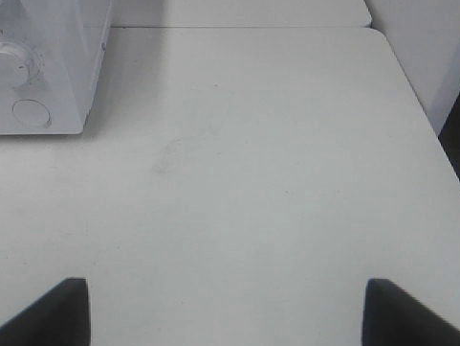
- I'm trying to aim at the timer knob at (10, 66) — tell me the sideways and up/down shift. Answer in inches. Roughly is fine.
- Left by 7 inches, up by 1 inch
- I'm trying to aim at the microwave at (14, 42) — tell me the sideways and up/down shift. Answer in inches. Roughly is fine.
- Left by 7 inches, up by 2 inches
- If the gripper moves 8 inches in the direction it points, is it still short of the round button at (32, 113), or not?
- Yes
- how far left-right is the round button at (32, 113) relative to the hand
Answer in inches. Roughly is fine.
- Left by 8 inches
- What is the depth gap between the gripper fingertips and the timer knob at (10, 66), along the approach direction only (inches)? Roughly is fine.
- Approx. 13 inches
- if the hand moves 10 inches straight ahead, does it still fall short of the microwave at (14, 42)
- Yes
